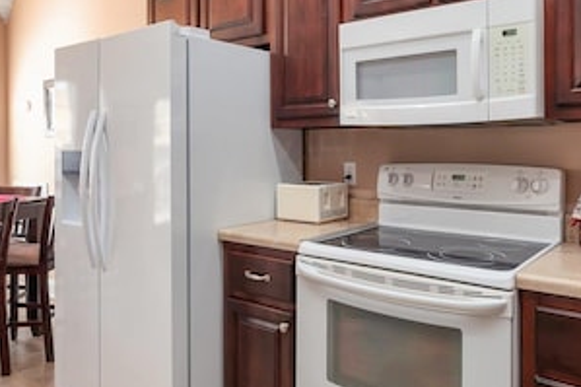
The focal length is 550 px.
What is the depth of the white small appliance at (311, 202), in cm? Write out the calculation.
Edge pixels: (274, 202), (348, 202)
Actual size ≈ 33.5 cm
Size in the image = 348 - 274 = 74 px
Depth = focal length * actual size / size in the image = 550 * 33.5 / 74 = 249.0 cm
